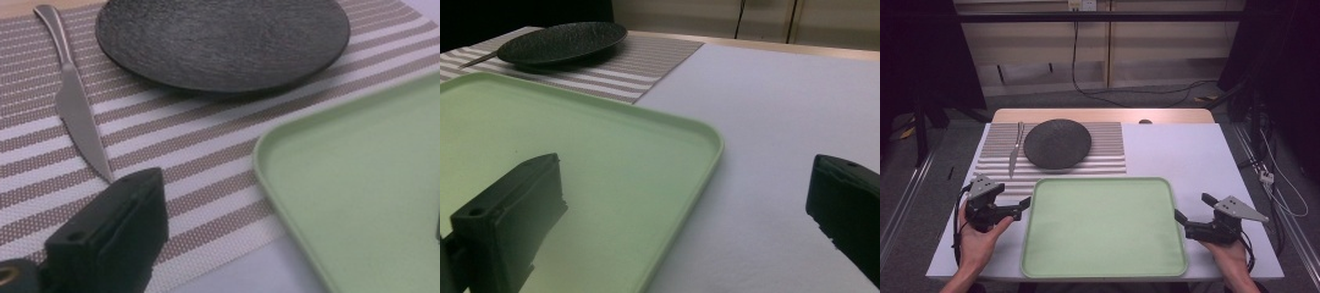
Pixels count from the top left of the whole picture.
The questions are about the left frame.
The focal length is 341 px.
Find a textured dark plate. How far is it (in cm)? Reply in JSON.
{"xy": [222, 29], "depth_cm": 30.2}
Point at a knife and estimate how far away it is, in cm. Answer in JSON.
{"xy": [74, 99], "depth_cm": 23.7}
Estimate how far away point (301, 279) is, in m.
0.170
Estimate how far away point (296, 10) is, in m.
0.317
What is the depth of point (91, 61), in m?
0.272
